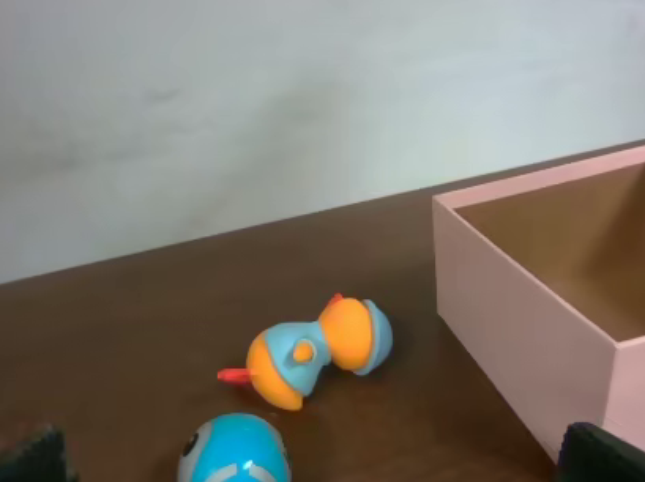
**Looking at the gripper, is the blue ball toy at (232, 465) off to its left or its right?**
left

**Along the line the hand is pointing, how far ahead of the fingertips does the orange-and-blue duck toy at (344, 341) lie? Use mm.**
220 millimeters

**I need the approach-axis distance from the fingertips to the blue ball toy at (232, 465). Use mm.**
111 millimeters

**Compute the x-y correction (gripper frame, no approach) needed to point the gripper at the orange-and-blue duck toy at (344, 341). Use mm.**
right: 17 millimeters, then down: 122 millimeters

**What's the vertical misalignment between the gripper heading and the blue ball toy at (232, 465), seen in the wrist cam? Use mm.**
down: 122 millimeters

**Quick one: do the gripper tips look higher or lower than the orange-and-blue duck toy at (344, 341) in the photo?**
lower

